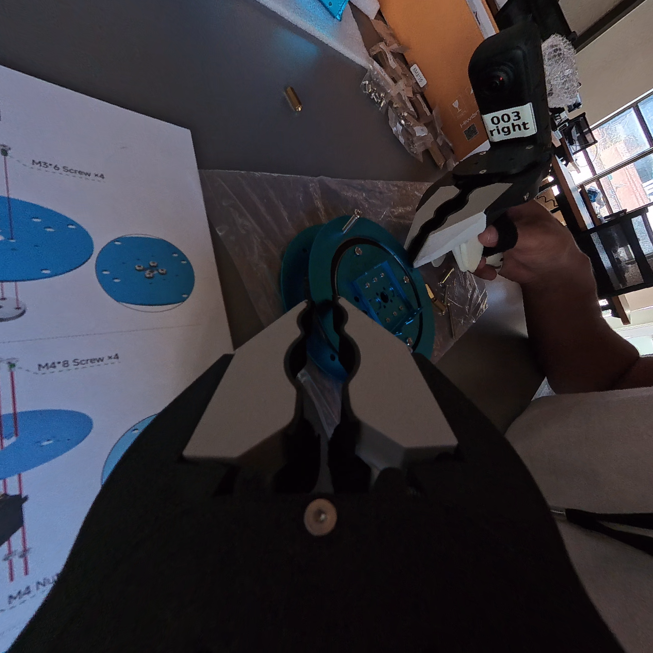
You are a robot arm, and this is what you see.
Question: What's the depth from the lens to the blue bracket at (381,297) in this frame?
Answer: Roughly 19.0 cm.

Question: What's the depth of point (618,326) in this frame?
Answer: Roughly 431.7 cm.

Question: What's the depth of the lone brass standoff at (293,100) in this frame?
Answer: Roughly 21.0 cm.

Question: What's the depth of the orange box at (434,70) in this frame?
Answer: Roughly 39.1 cm.

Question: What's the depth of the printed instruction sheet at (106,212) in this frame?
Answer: Roughly 11.6 cm.

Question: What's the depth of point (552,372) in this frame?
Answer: Roughly 40.3 cm.

